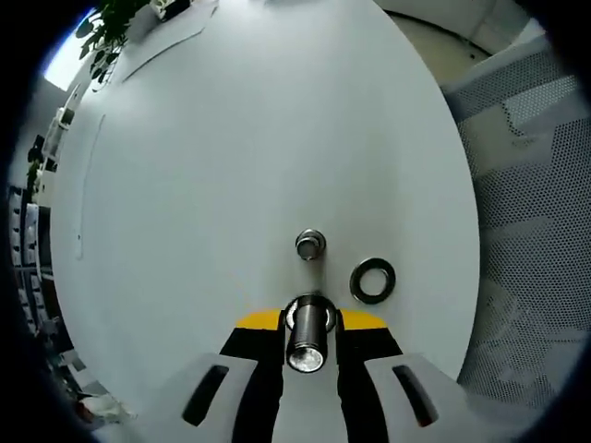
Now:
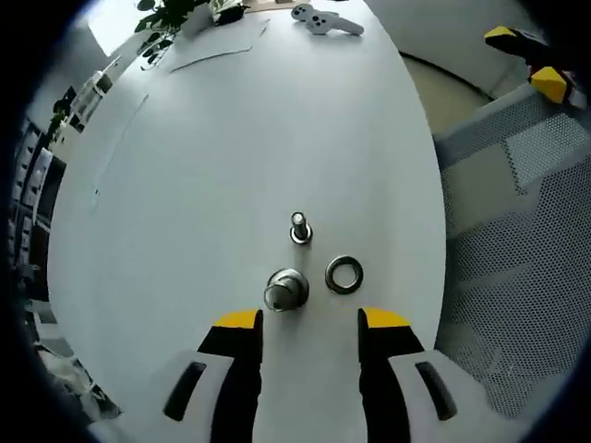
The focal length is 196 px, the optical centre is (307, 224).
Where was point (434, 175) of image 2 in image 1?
[450, 135]
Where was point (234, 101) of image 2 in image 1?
[192, 92]
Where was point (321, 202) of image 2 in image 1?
[328, 196]
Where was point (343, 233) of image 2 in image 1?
[364, 231]
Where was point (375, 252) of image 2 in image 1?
[404, 246]
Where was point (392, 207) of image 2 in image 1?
[416, 185]
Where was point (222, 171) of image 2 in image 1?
[194, 181]
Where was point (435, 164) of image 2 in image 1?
[450, 121]
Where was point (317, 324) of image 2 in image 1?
hidden
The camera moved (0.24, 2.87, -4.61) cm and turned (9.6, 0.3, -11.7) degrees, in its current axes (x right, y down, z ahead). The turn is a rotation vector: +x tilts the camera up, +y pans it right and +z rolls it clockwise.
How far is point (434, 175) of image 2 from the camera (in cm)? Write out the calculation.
Same point in image 1: (450, 135)
Lens distortion: too large to triangulate
Depth ≈ 20.2 cm
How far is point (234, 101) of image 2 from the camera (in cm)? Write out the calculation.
Same point in image 1: (192, 92)
Lens distortion: too large to triangulate
Depth ≈ 23.3 cm
